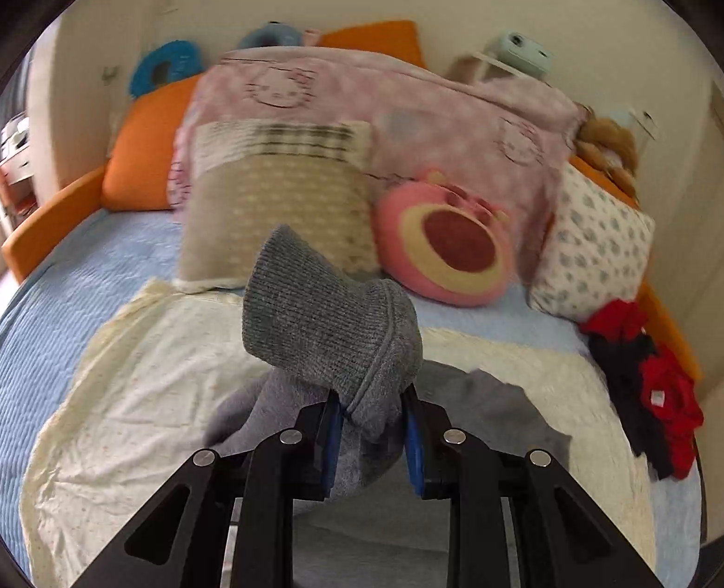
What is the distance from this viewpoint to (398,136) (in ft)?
1.898

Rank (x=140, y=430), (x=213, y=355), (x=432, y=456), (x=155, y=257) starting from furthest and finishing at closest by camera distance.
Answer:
(x=155, y=257), (x=213, y=355), (x=140, y=430), (x=432, y=456)

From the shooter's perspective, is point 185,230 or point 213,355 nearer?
point 213,355

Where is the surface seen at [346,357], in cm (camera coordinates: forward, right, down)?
(9.7, -0.5, 2.2)

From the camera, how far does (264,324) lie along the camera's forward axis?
93mm

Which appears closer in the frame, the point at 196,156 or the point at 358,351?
the point at 358,351

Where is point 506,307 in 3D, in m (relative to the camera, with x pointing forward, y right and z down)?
(0.636, 0.349, 0.030)

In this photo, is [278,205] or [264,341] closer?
[264,341]

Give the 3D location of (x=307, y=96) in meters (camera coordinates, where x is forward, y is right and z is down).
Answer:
(0.556, -0.131, -0.469)

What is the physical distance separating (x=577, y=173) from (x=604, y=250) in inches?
8.29

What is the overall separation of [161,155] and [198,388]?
62.9 cm

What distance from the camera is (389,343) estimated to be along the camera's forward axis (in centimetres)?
9.9

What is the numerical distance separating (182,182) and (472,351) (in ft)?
2.510

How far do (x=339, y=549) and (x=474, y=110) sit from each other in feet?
2.797

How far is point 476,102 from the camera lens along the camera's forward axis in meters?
0.561

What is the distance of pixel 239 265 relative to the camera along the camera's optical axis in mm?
468

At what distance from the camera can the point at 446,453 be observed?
69 mm

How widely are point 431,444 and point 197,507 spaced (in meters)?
0.066

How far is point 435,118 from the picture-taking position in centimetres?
56.4

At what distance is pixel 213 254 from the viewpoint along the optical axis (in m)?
0.454

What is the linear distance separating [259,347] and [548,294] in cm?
74.3

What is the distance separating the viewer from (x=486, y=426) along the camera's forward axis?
13.22 inches

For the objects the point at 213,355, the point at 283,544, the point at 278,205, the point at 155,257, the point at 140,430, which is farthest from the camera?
the point at 155,257
